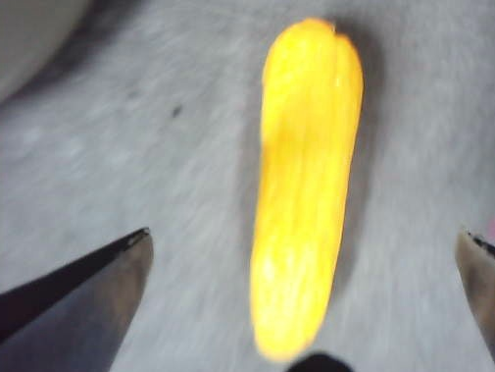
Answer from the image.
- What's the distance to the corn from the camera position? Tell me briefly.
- Looks like 172 mm.
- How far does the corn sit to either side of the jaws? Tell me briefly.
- For the corn: 4 mm left.
